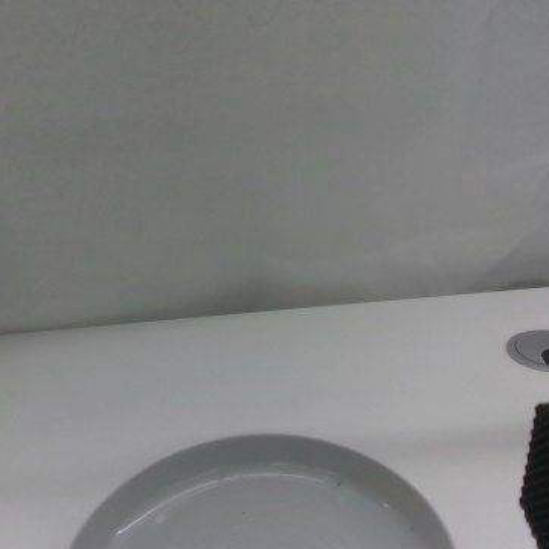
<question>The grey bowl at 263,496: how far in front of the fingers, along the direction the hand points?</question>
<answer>0.216m ahead.</answer>
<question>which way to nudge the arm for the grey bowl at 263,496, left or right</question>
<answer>Right for the grey bowl at 263,496.</answer>
